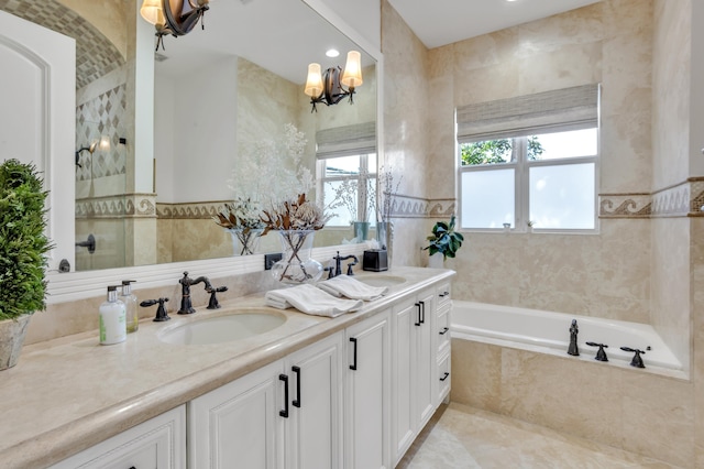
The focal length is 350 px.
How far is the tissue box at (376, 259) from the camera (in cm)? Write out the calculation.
Endpoints: (362, 260), (388, 260)
True size ≈ 17.0 cm
Size in the image = 388 - 362 = 26 px
Distance from the camera = focal length * true size / size in the image = 350 * 17.0 / 26 = 228.8 cm
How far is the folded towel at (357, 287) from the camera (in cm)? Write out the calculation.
Endpoints: (322, 281), (382, 296)
True size ≈ 27.8 cm
Size in the image = sqrt((382 - 322)^2 + (296 - 281)^2) = 62 px
Distance from the camera = focal length * true size / size in the image = 350 * 27.8 / 62 = 156.9 cm
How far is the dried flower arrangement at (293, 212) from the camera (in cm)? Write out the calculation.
Endpoints: (262, 214), (331, 215)
True size ≈ 31.9 cm
Size in the image = sqrt((331 - 262)^2 + (215 - 214)^2) = 69 px
Distance from the camera = focal length * true size / size in the image = 350 * 31.9 / 69 = 161.8 cm
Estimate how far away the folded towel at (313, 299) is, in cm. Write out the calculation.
Endpoints: (267, 291), (358, 309)
True size ≈ 35.8 cm
Size in the image = sqrt((358 - 267)^2 + (309 - 291)^2) = 93 px
Distance from the camera = focal length * true size / size in the image = 350 * 35.8 / 93 = 134.7 cm
